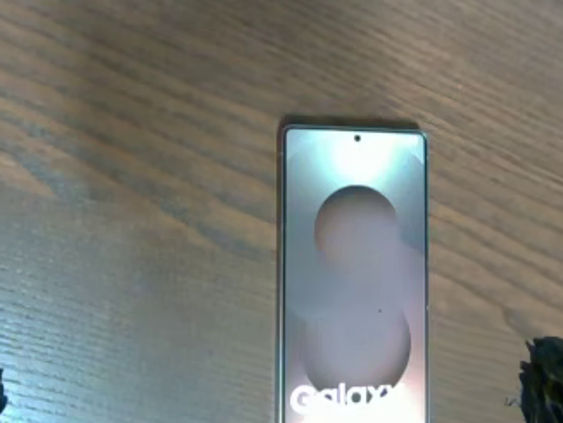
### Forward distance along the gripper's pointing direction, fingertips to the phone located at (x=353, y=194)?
about 17.1 cm

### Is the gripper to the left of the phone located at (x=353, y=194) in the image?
yes

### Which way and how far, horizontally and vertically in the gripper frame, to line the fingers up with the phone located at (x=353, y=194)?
right by 5.2 cm / down by 5.6 cm

